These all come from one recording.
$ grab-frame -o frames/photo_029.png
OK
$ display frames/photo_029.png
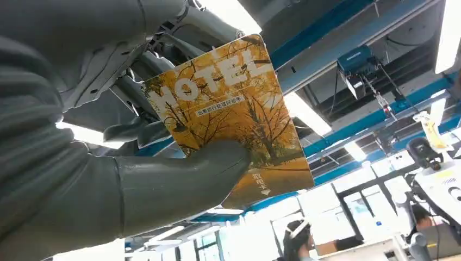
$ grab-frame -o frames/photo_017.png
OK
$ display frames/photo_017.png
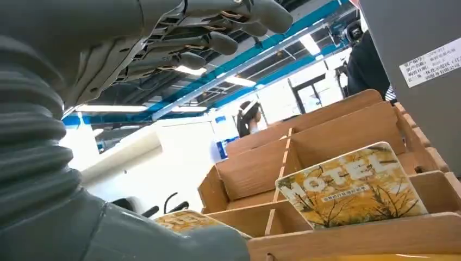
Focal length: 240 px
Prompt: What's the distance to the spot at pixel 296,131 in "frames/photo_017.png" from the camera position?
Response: About 0.27 m from the camera.

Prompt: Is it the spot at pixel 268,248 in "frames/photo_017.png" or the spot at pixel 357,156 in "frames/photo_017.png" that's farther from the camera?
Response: That's the spot at pixel 268,248 in "frames/photo_017.png".

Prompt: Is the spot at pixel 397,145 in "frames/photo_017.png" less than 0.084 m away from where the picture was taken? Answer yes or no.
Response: No

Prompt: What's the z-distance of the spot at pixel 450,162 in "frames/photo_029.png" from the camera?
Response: The camera is 1.54 m from the spot at pixel 450,162 in "frames/photo_029.png".

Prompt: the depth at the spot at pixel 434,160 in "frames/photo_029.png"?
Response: Estimated at 1.63 m.

